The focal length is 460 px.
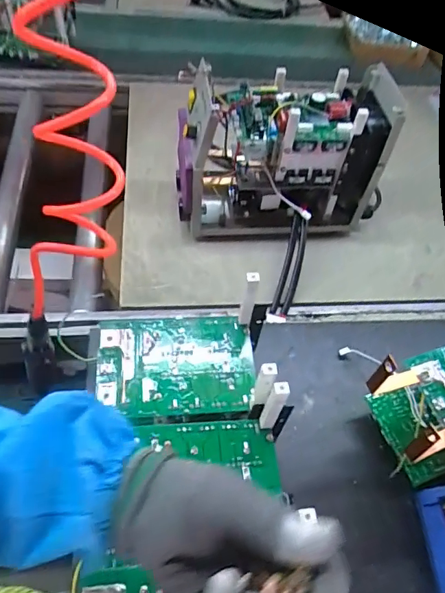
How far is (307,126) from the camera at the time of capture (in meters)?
0.653

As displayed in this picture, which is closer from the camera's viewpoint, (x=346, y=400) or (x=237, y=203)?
(x=346, y=400)

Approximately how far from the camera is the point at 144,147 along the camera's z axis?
91.5cm

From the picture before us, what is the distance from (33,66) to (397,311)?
91.7cm

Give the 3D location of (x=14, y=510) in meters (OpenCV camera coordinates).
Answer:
(-0.125, 0.128, 0.276)

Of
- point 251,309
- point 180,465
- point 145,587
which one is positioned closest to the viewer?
point 180,465

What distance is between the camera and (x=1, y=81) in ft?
3.302

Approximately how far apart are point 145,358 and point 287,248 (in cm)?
35.7

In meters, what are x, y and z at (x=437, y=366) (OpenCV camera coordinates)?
(0.237, 0.077, 0.509)

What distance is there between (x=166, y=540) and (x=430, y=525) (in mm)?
377

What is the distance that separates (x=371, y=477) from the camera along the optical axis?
0.574m

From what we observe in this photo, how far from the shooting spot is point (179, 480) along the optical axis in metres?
0.281

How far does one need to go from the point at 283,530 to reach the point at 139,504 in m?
0.088

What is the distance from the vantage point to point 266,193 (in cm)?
75.7

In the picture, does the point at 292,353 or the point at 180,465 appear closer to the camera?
the point at 180,465

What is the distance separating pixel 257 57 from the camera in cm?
112.2

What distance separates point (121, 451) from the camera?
0.300 meters

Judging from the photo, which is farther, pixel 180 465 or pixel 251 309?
pixel 251 309

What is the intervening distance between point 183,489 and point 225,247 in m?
0.527

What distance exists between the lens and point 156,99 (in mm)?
1073

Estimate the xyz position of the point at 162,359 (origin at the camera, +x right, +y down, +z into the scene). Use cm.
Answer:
(-6.5, 6.8, 49.6)

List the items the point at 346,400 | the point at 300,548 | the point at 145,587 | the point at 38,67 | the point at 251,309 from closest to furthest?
the point at 300,548 < the point at 145,587 < the point at 251,309 < the point at 346,400 < the point at 38,67

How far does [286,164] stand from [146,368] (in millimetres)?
389
